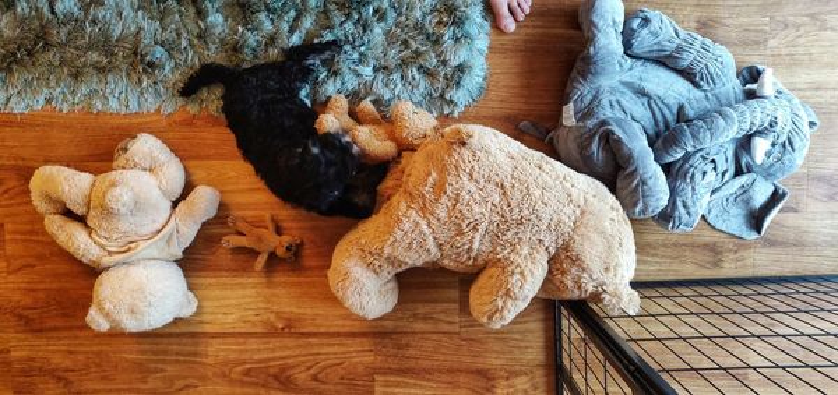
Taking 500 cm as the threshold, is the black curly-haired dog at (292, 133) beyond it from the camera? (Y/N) N
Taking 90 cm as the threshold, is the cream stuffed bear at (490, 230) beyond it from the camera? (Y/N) Y
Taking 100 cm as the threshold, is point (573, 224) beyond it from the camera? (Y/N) Y
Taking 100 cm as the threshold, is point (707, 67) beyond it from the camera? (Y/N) Y
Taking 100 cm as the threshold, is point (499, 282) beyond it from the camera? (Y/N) Y
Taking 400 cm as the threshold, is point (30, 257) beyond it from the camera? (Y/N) N
